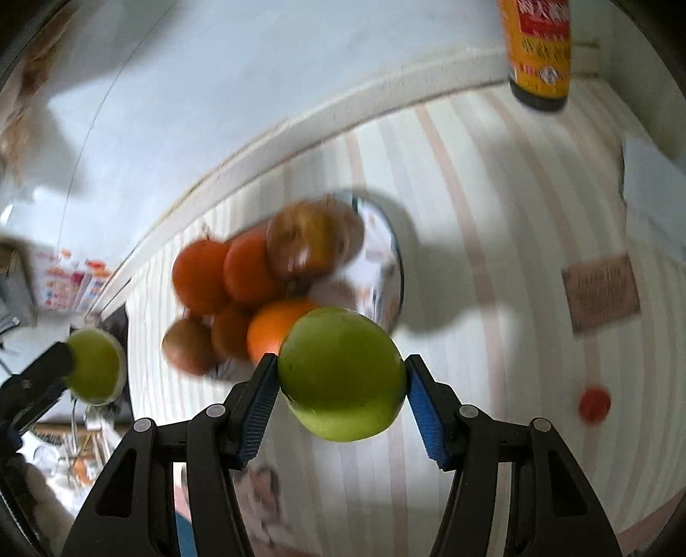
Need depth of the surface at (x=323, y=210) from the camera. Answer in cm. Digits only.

16.1

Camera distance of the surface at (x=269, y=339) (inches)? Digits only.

6.5

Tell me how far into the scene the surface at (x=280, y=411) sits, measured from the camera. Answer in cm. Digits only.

22.6

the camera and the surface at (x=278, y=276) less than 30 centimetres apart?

yep

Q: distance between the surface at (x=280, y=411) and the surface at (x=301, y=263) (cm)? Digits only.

14.5

